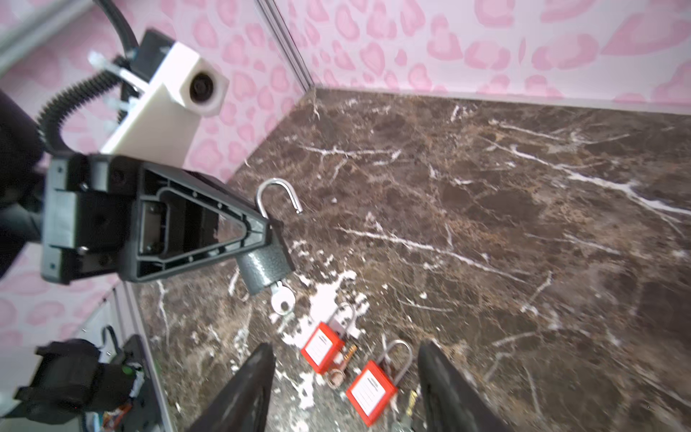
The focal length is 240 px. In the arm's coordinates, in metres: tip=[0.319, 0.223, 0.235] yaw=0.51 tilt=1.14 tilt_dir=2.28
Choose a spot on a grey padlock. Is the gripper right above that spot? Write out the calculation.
Grey padlock: at (265, 269)
Going straight down, the gripper lands at: (425, 385)
Gap right in the picture ≈ -0.055 m
Gap up in the picture ≈ 0.048 m
Picture right, in the arm's axes = (cos(yaw), sin(yaw)) = (cos(0.51), sin(0.51)) = (0.873, 0.488)
Picture up, in the arm's axes = (-sin(yaw), cos(yaw)) = (-0.488, 0.873)
Move = gap right × picture right + gap up × picture up = -0.055 × (0.873, 0.488) + 0.048 × (-0.488, 0.873) = (-0.071, 0.015) m
Target = tip + move = (0.319, 0.223) + (-0.071, 0.015) = (0.248, 0.238) m
Distance to move = √((-0.071)² + 0.015²) = 0.073 m
Lined up (within 0.02 m)? 0.073 ≥ 0.02, so no
